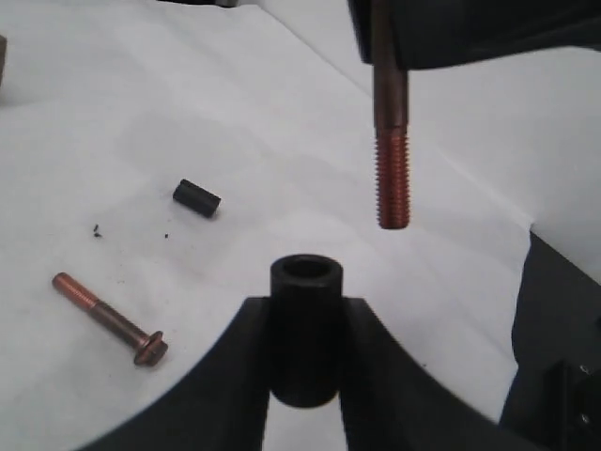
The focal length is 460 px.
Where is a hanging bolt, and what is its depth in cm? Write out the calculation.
Pixel: (392, 160)
Opposite edges: (374, 115), (408, 114)
Apparent size = sqrt((408 - 374)**2 + (115 - 114)**2) = 34 px
Actual size ~ 1.1 cm
Distance from the camera = focal length * actual size / apparent size = 460 * 1.1 / 34 = 14.9 cm
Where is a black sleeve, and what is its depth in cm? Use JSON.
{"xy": [307, 311], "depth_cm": 10.2}
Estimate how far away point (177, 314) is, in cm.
27.9
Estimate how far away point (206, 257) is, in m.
0.323
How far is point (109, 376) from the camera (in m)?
0.234
